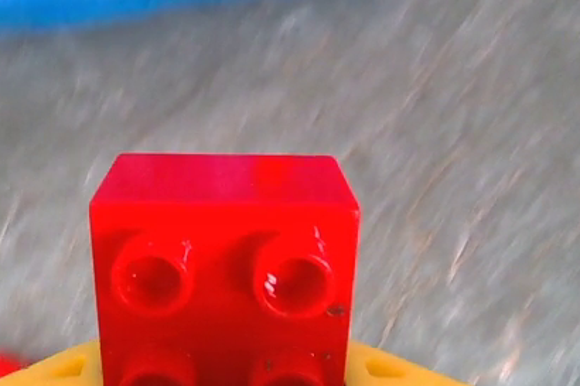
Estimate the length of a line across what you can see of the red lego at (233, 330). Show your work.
Real size: about 3.2 cm
Endpoints: (99, 330), (348, 330)
Size in pixels = 348 - 99 = 249 px
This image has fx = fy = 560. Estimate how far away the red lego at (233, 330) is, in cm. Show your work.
Depth = focal length * real size / size in pixels = 560 * 3.2 / 249 = 7.2 cm
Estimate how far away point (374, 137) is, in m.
0.359
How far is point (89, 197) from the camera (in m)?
0.315
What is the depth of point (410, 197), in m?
0.353
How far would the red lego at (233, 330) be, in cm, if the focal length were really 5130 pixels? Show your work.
Depth = focal length * real size / size in pixels = 5130 * 3.2 / 249 = 65.9 cm
